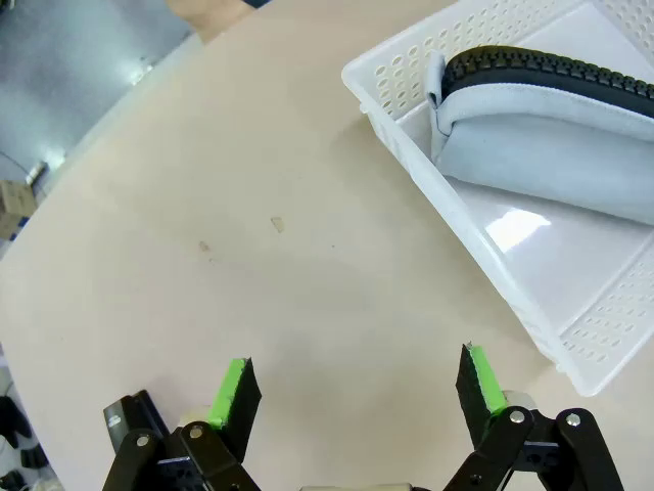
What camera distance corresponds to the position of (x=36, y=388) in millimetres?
291

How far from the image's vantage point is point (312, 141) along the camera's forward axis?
0.878ft

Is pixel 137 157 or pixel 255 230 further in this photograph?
pixel 137 157

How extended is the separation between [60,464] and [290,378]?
0.297 m

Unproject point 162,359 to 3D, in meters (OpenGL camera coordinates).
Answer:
(-0.131, -0.086, -0.267)

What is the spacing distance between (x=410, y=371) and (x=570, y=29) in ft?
1.057

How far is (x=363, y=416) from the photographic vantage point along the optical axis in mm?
235

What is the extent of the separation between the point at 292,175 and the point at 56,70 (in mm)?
1130

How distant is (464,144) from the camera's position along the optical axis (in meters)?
0.194

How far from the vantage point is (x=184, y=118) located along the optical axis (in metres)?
0.292

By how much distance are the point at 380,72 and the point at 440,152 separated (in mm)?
60

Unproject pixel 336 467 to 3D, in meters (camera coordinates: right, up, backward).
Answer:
(0.006, -0.154, -0.233)

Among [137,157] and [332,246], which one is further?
[137,157]

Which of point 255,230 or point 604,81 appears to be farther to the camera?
point 255,230

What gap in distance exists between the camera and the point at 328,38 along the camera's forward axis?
27.8cm

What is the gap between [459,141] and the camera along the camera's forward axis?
0.193m

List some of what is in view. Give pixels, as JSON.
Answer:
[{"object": "basket", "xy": [494, 276]}]

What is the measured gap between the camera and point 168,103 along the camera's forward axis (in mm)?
299
